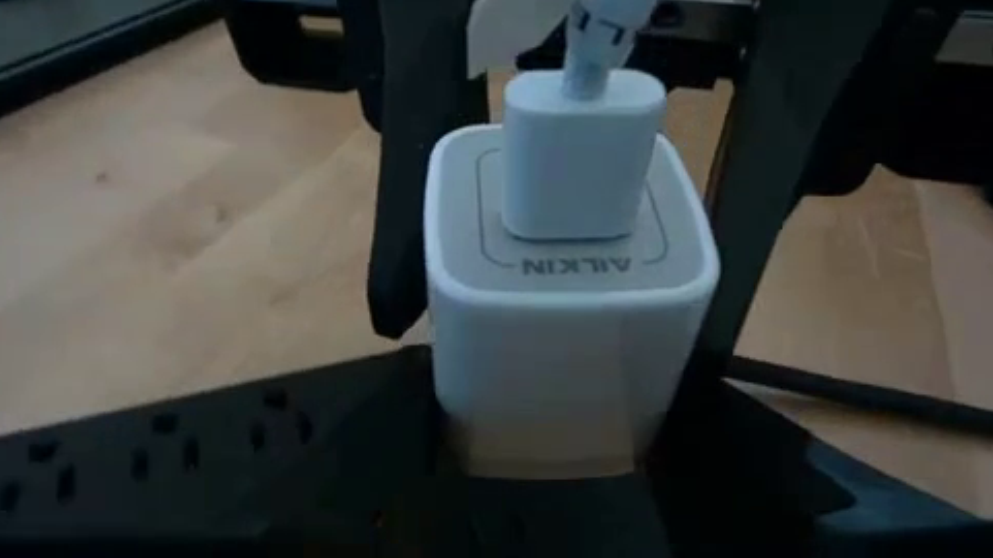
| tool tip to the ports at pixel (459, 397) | 2.8 cm. |
